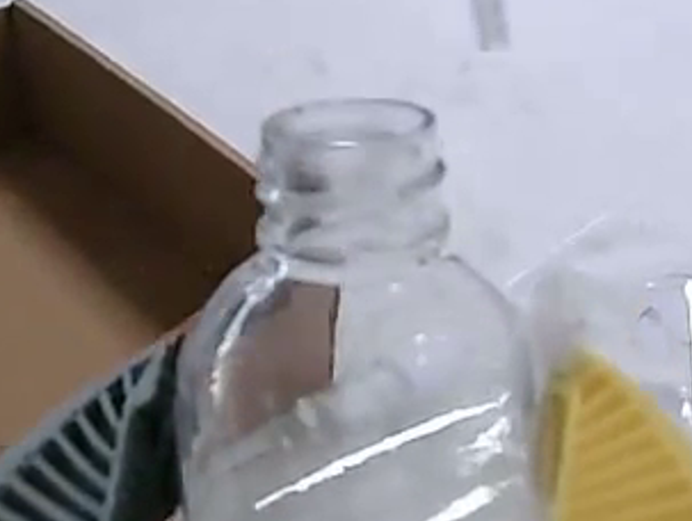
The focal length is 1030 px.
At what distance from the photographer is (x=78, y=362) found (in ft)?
1.047

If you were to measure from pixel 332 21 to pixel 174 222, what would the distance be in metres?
0.159

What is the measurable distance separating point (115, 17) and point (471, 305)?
0.387 m

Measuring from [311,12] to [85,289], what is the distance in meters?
0.190

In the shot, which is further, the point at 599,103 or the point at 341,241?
the point at 599,103

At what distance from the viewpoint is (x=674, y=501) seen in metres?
0.099

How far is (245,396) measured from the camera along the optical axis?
0.121 m

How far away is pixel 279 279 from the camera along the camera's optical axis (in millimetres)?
126

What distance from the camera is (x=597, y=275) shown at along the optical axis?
327mm

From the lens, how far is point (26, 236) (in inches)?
14.24

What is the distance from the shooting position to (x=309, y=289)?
12.5cm

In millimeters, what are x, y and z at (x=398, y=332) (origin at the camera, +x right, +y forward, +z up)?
(6, 125, -9)

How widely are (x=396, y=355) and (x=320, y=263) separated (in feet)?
0.046

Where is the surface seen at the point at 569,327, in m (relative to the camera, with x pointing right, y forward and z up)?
(0.065, 0.309, -0.019)

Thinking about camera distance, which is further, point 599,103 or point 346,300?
point 599,103

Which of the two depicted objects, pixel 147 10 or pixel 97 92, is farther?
pixel 147 10

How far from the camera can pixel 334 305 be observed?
0.407ft
